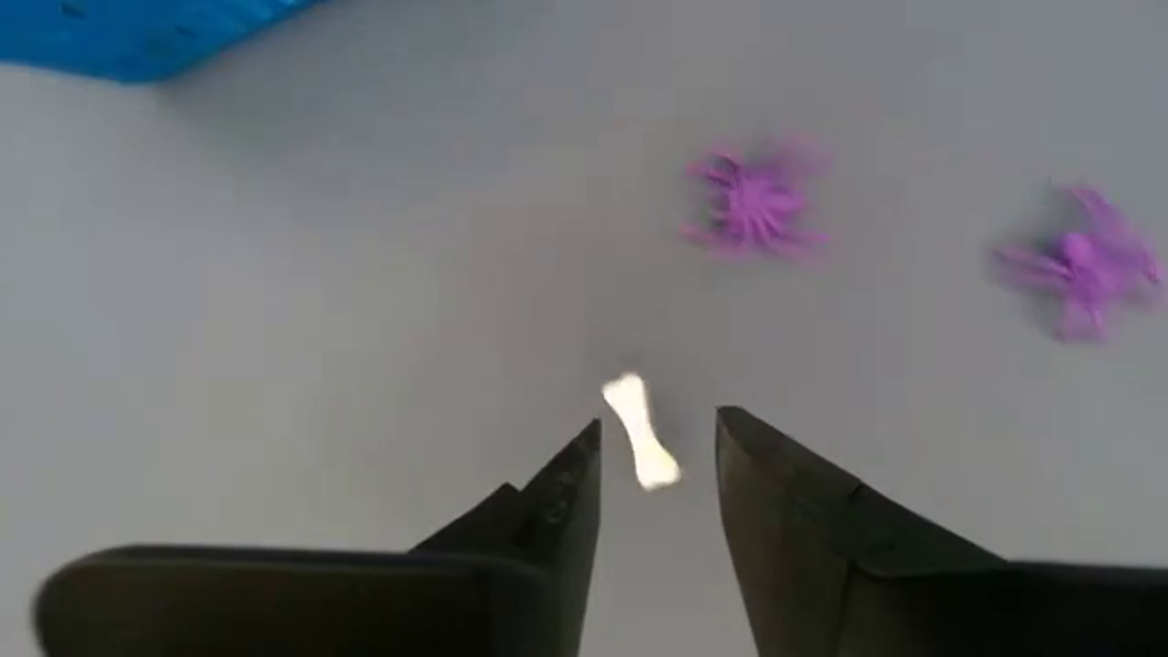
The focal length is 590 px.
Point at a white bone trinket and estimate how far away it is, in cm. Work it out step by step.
Position in the image: (641, 433)
Edges: (618, 377), (664, 486)
Apparent size = √((664 - 618)² + (486 - 377)²) = 118 px
Physical size ≈ 2.7 cm
Depth = focal length × physical size / apparent size = 590 × 2.7 / 118 = 13.5 cm
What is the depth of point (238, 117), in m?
0.134
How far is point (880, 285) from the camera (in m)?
0.129
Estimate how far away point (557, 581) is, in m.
0.065
